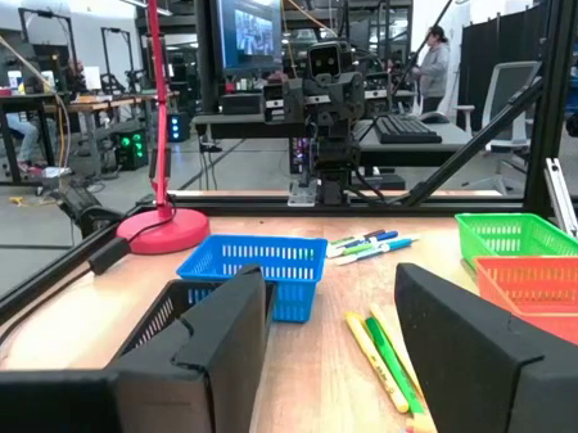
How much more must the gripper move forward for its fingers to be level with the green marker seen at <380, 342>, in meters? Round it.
0.23 meters.
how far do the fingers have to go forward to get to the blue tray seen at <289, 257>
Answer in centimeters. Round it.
37 centimeters.
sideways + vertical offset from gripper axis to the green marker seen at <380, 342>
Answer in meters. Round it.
Right: 0.08 meters, down: 0.20 meters.
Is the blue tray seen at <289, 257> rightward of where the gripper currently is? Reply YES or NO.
NO.
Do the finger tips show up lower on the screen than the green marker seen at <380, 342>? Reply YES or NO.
NO.
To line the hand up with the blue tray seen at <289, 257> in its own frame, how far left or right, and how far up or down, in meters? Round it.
Left: 0.01 meters, down: 0.18 meters.
